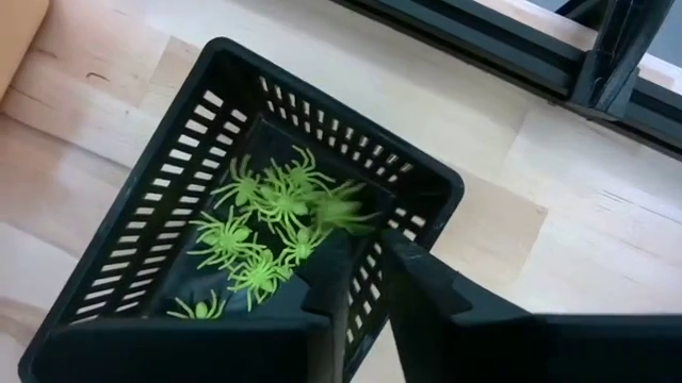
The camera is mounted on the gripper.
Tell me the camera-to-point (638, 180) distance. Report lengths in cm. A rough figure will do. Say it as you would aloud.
eighteen centimetres
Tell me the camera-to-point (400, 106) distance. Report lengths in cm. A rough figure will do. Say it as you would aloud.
eighteen centimetres
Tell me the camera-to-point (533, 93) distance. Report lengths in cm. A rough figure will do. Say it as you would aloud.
eighteen centimetres
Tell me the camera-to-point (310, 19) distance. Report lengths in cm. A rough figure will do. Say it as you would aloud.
eighteen centimetres
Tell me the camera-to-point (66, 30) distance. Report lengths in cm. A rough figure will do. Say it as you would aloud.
nineteen centimetres
